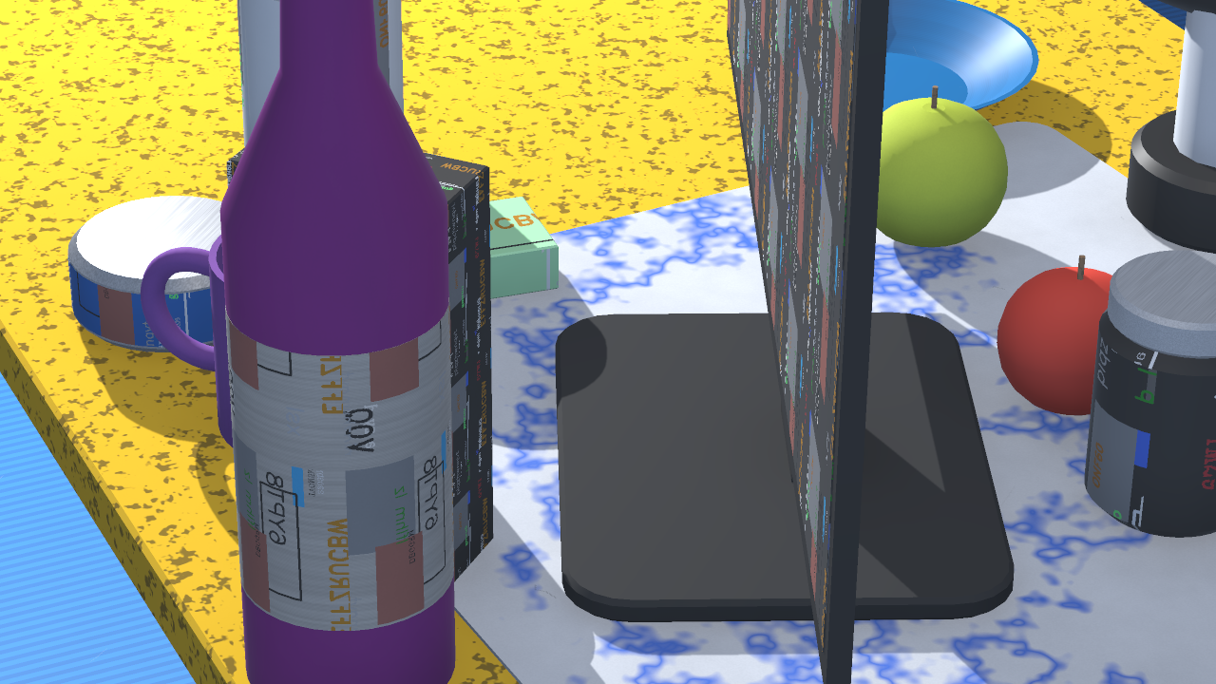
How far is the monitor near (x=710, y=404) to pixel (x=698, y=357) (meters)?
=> about 0.04 metres
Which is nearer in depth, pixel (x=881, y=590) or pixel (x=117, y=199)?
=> pixel (x=881, y=590)
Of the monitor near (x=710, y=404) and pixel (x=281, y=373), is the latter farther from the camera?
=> no
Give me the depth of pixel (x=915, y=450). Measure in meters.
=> about 1.29 metres
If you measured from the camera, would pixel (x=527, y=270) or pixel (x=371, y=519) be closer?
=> pixel (x=371, y=519)
